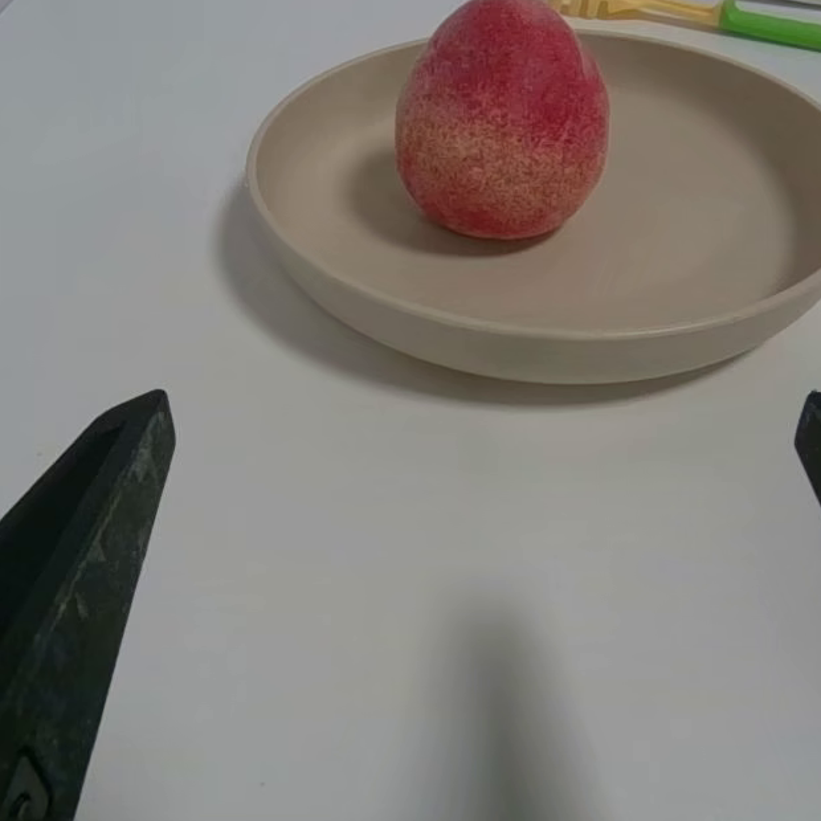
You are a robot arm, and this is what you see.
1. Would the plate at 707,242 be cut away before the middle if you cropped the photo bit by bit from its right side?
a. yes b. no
a
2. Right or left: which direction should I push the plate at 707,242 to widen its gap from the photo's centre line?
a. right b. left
a
